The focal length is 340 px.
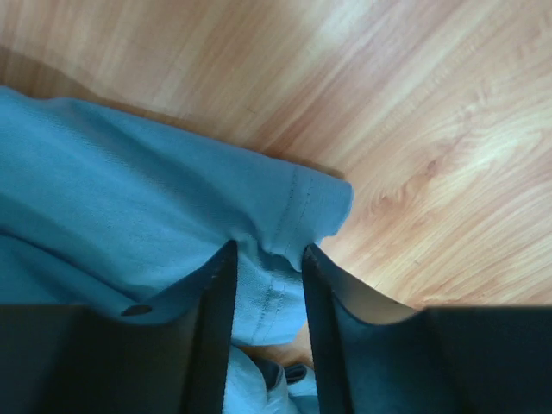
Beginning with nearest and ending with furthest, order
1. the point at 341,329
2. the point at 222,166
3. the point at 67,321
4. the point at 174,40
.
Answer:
the point at 67,321
the point at 341,329
the point at 174,40
the point at 222,166

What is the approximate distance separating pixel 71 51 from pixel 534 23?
141 millimetres

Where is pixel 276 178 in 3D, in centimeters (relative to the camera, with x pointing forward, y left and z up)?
(12.8, -0.2, 1.0)

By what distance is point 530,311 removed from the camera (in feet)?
0.113

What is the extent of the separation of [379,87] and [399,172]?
3.7cm

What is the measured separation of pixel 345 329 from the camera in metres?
0.067

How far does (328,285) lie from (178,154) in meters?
0.069

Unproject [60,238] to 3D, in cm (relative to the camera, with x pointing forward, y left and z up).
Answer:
(14.0, 9.0, -1.4)

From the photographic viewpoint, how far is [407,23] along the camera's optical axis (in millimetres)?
99

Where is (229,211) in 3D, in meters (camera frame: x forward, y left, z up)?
(0.136, 0.017, -0.003)

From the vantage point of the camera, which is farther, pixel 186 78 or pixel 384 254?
pixel 384 254

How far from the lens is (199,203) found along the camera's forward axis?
0.132 meters

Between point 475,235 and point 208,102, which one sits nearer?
point 208,102

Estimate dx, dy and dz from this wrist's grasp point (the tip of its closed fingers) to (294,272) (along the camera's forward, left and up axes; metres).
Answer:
(0.004, -0.011, -0.010)

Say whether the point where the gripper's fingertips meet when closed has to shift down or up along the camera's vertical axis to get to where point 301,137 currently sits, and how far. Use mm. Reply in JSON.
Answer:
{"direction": "up", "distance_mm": 45}

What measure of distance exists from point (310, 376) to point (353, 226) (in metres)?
0.127

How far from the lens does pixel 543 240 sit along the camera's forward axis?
0.162 meters

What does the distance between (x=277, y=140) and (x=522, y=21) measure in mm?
84

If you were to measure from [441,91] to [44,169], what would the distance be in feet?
0.466

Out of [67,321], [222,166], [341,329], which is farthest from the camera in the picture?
[222,166]

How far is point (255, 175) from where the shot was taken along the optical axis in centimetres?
12.6

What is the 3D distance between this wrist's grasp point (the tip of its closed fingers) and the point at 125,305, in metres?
0.076

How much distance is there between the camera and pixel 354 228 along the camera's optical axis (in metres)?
0.149

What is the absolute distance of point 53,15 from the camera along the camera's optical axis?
0.304ft

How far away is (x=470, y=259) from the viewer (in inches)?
6.58

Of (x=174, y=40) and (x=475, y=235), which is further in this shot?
(x=475, y=235)

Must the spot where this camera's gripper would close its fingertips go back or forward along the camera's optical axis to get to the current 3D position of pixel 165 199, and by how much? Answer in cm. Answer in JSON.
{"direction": "back", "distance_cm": 2.2}
